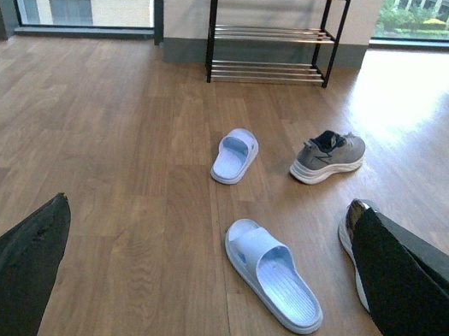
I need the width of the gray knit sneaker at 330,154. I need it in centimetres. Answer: 10.1 centimetres
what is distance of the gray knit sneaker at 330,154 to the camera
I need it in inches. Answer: 34.1 inches
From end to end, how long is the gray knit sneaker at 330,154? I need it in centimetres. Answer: 21.8 centimetres
